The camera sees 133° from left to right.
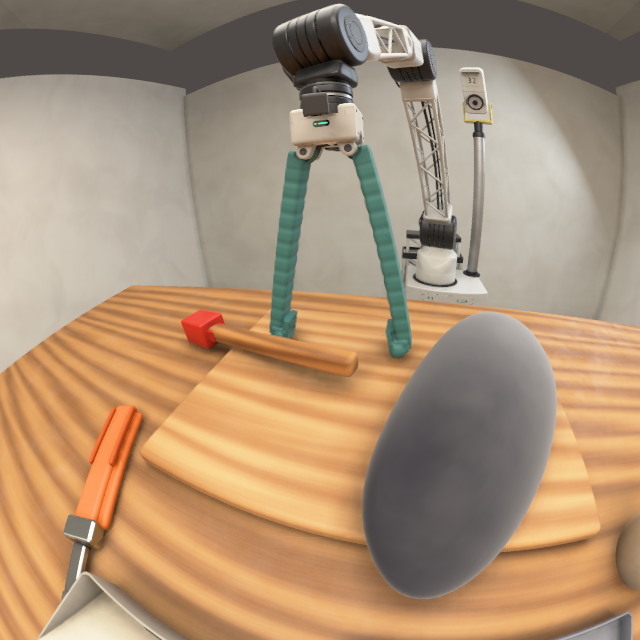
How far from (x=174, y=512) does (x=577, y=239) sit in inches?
106.24

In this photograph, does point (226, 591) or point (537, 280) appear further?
point (537, 280)

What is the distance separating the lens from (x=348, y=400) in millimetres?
313

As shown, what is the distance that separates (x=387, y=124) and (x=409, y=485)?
2150mm

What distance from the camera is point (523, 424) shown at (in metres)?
0.184

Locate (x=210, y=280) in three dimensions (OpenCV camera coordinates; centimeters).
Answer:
(-116.5, -42.0, 276.4)

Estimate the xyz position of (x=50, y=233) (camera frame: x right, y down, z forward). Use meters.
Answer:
(-1.705, -0.547, 1.090)

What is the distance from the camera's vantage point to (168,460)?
23.7cm

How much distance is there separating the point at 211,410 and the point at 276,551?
183 millimetres

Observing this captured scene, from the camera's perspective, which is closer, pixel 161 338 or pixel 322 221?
pixel 161 338

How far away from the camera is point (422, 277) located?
3.661 ft

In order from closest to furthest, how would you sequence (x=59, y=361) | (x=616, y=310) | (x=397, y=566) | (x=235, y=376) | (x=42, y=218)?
1. (x=397, y=566)
2. (x=235, y=376)
3. (x=59, y=361)
4. (x=42, y=218)
5. (x=616, y=310)

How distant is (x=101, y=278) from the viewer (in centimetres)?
155.4

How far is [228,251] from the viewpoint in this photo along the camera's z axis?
2526mm

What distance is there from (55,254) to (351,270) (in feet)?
7.371

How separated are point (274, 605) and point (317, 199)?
225.3 cm

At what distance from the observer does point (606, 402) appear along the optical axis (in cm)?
24.7

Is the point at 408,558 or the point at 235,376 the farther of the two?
the point at 235,376

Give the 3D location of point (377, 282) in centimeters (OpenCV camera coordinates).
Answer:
(47.6, -31.0, 224.0)

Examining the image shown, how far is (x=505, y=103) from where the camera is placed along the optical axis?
1227 millimetres

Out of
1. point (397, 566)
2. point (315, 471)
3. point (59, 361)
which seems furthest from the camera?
point (59, 361)

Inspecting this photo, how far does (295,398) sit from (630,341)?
2.513ft

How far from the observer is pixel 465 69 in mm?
669
